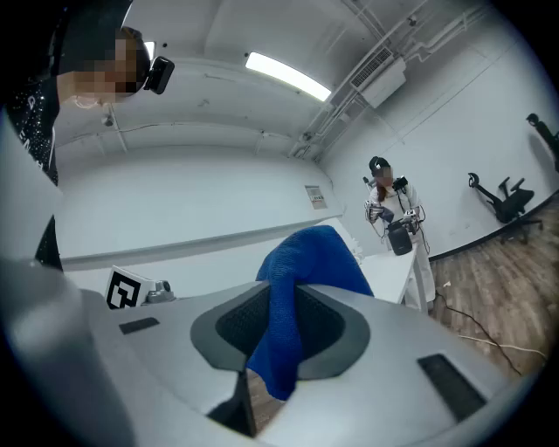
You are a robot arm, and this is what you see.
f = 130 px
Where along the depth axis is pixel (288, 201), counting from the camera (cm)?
231.5 centimeters
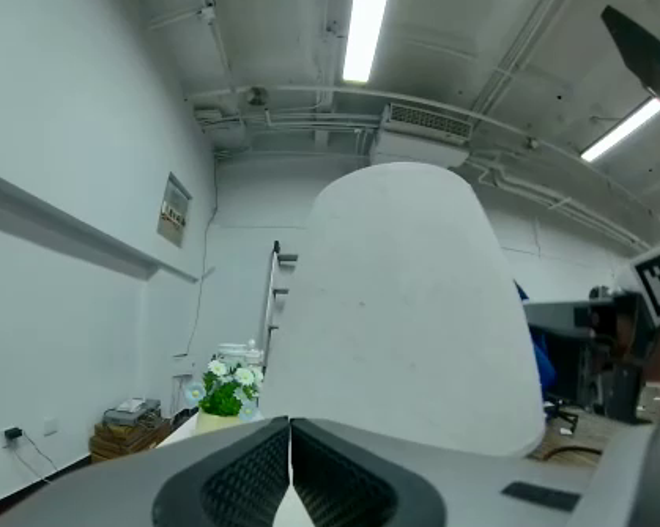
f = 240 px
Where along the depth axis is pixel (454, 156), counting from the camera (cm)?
245.1 centimeters
